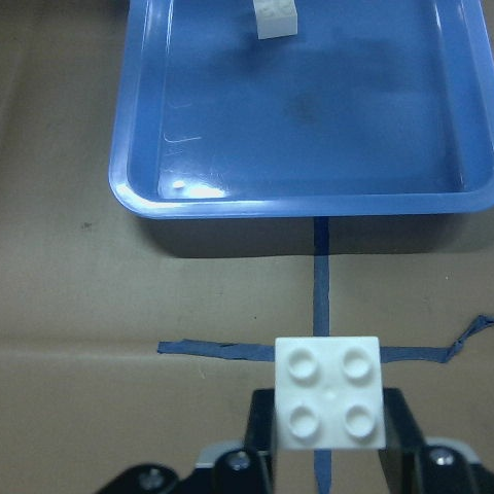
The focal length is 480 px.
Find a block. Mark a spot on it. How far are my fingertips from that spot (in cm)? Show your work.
Where the fingertips would meet: at (327, 422), depth: about 16.0 cm
Block: at (328, 383), depth: about 14.7 cm
Forward = object depth - fingertip depth = 14.7 - 16.0 = -1.3 cm
Right of the fingertips: about -0.1 cm
Down from the fingertips: about -1.7 cm
Distance = sqrt(forward^2 + right^2 + down^2) = sqrt((-1.3)^2 + (-0.1)^2 + (-1.7)^2) = 2.1 cm
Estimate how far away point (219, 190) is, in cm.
33.7
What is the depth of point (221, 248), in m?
0.321
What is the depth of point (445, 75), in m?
0.369
